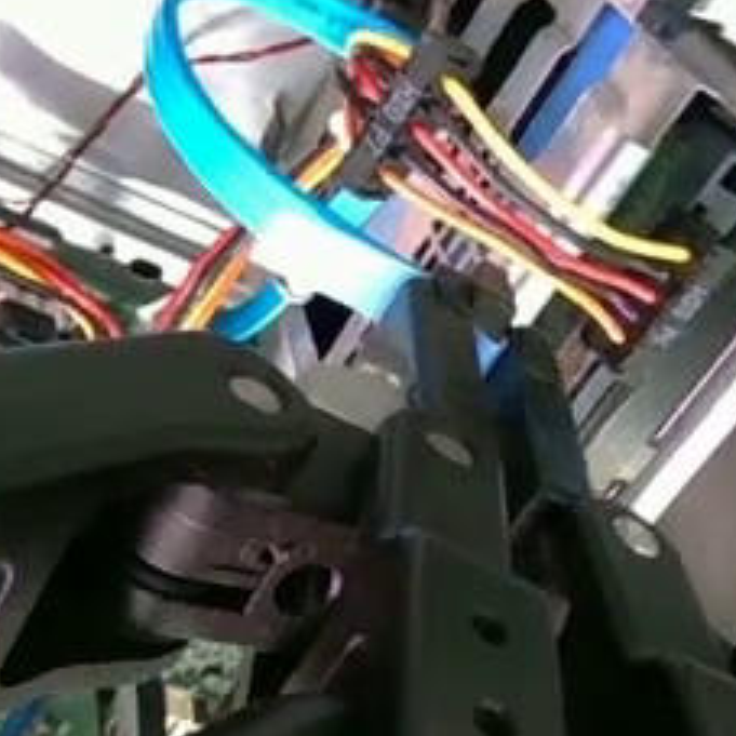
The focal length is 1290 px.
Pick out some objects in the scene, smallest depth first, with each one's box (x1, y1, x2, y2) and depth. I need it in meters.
1. red and yellow wire: [350, 32, 691, 266], 0.174 m
2. red and yellow wire: [379, 165, 629, 347], 0.180 m
3. blue flat cable: [211, 282, 289, 344], 0.284 m

